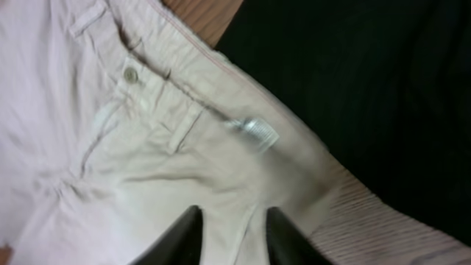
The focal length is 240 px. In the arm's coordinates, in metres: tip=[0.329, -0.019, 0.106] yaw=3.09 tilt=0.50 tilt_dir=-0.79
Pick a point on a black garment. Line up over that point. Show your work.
Black garment: at (362, 61)
Going straight down, the gripper lands at: (285, 160)
Offset right in the image ≈ 0.052 m
Offset up in the image ≈ 0.075 m
Image right, in the arm's axes = (cos(yaw), sin(yaw)) = (cos(3.09), sin(3.09)) = (-0.999, 0.052)
Image up, in the arm's axes = (-sin(yaw), cos(yaw)) = (-0.052, -0.999)
Move = offset right · image right + offset up · image up = 0.052 · (-0.999, 0.052) + 0.075 · (-0.052, -0.999) = (-0.056, -0.072) m
Target = tip + move = (0.329, -0.019) + (-0.056, -0.072) = (0.273, -0.091) m
Distance to move = √((-0.056)² + (-0.072)²) = 0.091 m
Lined up already (within 0.02 m)? 0.091 ≥ 0.02, so no
